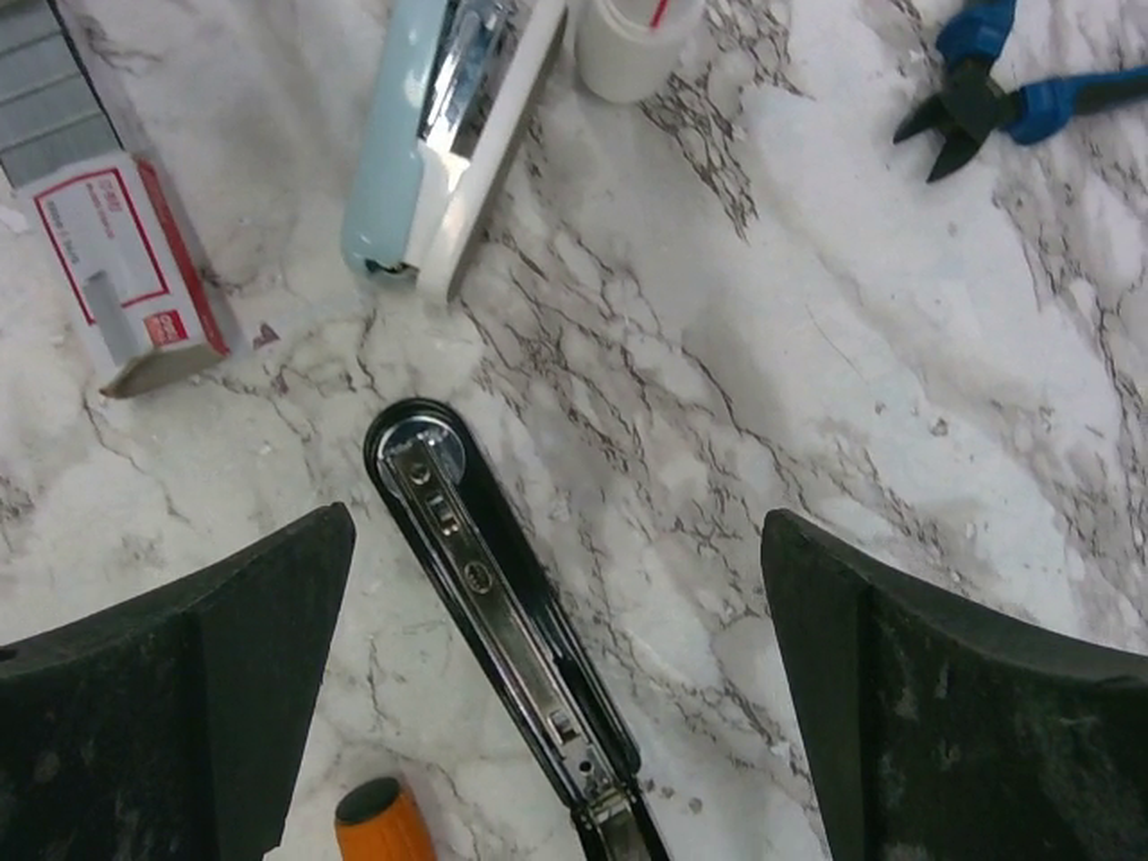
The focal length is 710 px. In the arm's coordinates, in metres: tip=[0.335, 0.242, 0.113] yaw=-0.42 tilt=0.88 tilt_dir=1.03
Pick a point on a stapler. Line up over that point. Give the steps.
Stapler: at (463, 72)
Where the gripper would land: (525, 494)
Error right in the picture ≈ -0.019 m
Error up in the picture ≈ 0.134 m
Picture right, in the arm's axes = (cos(yaw), sin(yaw)) = (cos(-0.42), sin(-0.42)) = (0.913, -0.408)
Picture up, in the arm's axes = (-sin(yaw), cos(yaw)) = (0.408, 0.913)
Move = error right × picture right + error up × picture up = -0.019 × (0.913, -0.408) + 0.134 × (0.408, 0.913) = (0.037, 0.130) m
Goal = tip + move = (0.335, 0.242) + (0.037, 0.130) = (0.372, 0.372) m
Distance to move = √(0.037² + 0.130²) = 0.135 m
Lined up to begin with (within 0.02 m)? 0.135 ≥ 0.02, so no
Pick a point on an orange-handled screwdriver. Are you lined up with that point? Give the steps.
Orange-handled screwdriver: at (381, 826)
Where the gripper would land: (525, 494)
Error right in the picture ≈ -0.048 m
Error up in the picture ≈ -0.103 m
Picture right, in the arm's axes = (cos(yaw), sin(yaw)) = (cos(-0.42), sin(-0.42)) = (0.913, -0.408)
Picture up, in the arm's axes = (-sin(yaw), cos(yaw)) = (0.408, 0.913)
Move = error right × picture right + error up × picture up = -0.048 × (0.913, -0.408) + (-0.103) × (0.408, 0.913) = (-0.086, -0.074) m
Goal = tip + move = (0.335, 0.242) + (-0.086, -0.074) = (0.249, 0.168) m
Distance to move = √((-0.086)² + (-0.074)²) = 0.113 m
Lined up (within 0.02 m)? 0.113 ≥ 0.02, so no
